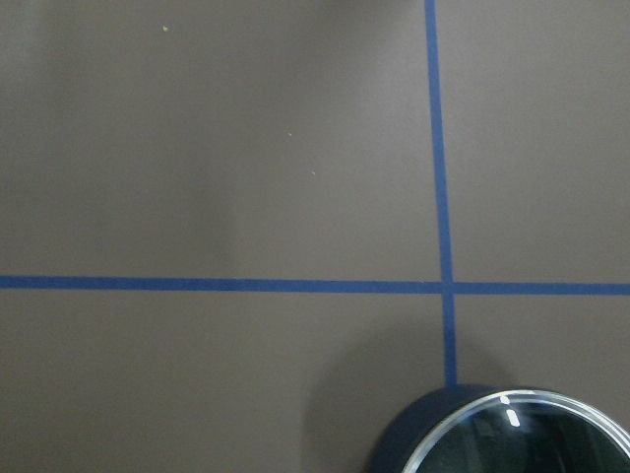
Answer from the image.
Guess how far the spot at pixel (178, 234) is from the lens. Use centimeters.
It's about 36.6 centimeters away.
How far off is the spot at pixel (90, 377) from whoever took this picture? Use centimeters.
33.9 centimeters or so.
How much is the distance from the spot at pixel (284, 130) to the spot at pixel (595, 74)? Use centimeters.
Straight line: 30.0 centimeters.
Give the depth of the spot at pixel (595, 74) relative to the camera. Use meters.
Somewhere near 0.431 meters.
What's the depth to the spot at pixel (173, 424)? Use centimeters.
Maybe 33.8 centimeters.
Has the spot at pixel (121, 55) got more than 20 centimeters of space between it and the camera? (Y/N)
Y
